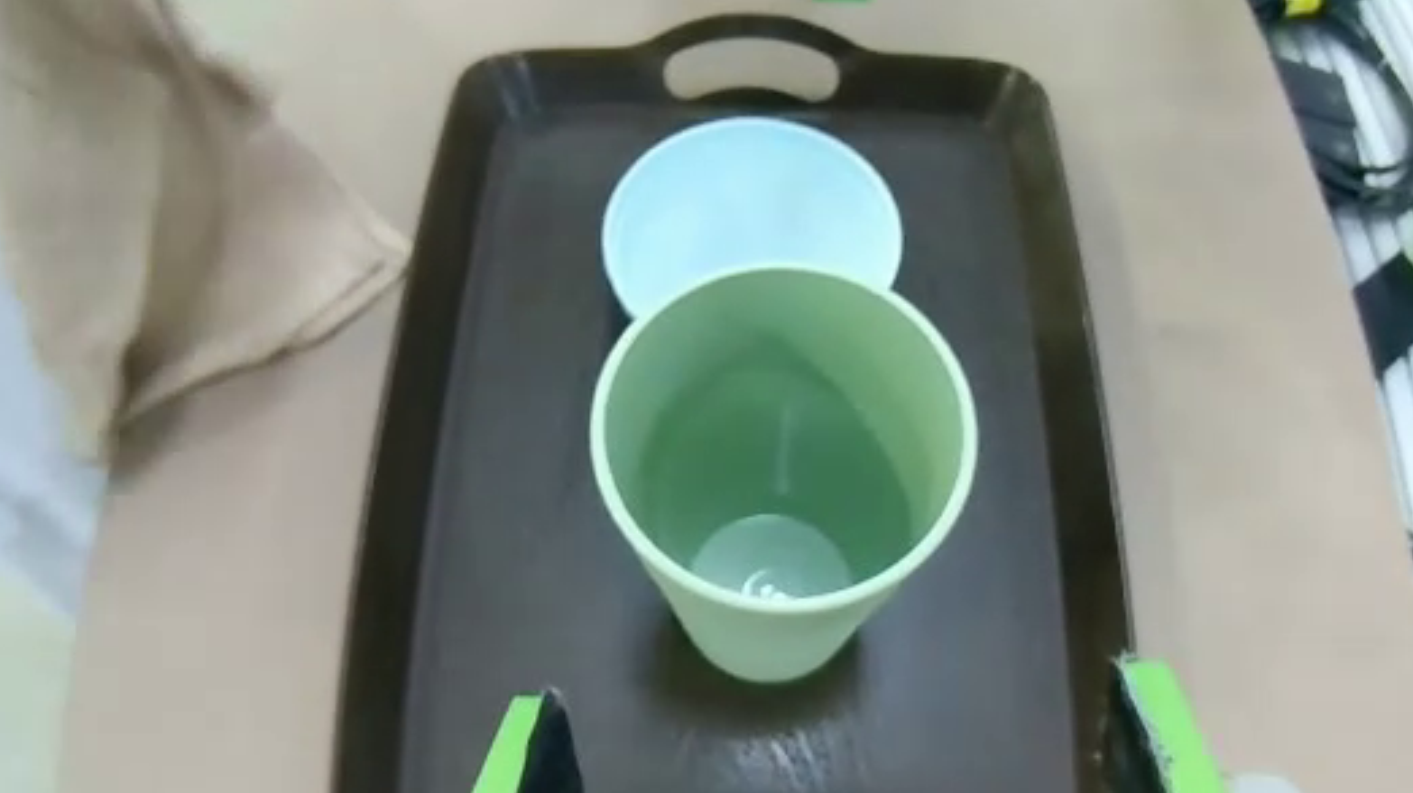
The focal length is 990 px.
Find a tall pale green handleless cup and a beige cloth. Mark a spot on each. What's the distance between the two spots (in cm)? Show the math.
Tall pale green handleless cup: pixel (783, 431), depth ≈ 30.6 cm
Beige cloth: pixel (182, 244), depth ≈ 37.5 cm
Gap in the image plane ≈ 27.0 cm
Depth gap = 37.5 − 30.6 = 6.9 cm
Distance = √(gap in the image plane² + depth gap²) = √(27.0² + 6.9²) = 27.9 cm
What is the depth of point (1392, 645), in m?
0.358
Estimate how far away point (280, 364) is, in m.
0.403
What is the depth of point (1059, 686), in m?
0.348
